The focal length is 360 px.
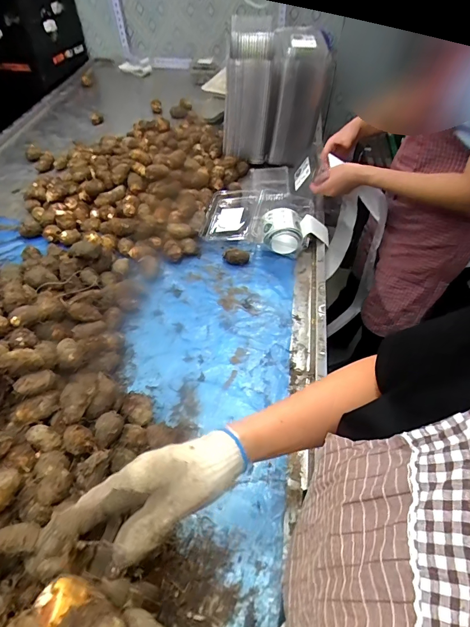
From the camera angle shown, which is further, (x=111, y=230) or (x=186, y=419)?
(x=111, y=230)

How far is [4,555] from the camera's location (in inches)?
16.86

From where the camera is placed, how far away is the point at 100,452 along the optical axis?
49.8 centimetres

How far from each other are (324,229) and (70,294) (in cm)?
57.8

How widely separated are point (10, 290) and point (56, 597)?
0.521 metres

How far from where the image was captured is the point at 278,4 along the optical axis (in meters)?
1.443

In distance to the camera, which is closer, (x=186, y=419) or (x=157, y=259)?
(x=186, y=419)

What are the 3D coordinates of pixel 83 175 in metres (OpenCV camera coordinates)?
(-0.386, -0.351, 0.906)

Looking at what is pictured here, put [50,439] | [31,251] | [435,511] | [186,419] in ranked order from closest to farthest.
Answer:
[435,511], [50,439], [186,419], [31,251]

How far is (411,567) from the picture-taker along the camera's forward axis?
20.8 cm

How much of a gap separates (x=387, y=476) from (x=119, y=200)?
0.862 metres

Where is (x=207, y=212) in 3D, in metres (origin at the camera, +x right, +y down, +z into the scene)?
(-0.068, -0.248, 0.877)

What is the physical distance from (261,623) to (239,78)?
3.447 feet

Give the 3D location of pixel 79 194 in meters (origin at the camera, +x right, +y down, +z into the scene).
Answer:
(-0.390, -0.298, 0.895)

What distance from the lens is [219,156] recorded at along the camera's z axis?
1028 mm

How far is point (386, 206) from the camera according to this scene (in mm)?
827

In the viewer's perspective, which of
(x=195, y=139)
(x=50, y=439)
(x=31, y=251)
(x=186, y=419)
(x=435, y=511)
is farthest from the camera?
(x=195, y=139)

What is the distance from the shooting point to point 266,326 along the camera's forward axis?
0.709m

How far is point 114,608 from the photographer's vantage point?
26.9 centimetres

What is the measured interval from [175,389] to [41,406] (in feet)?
0.681

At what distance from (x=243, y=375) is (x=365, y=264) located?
2.048ft

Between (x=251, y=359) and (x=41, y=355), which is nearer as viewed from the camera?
(x=41, y=355)

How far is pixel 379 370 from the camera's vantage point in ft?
1.204
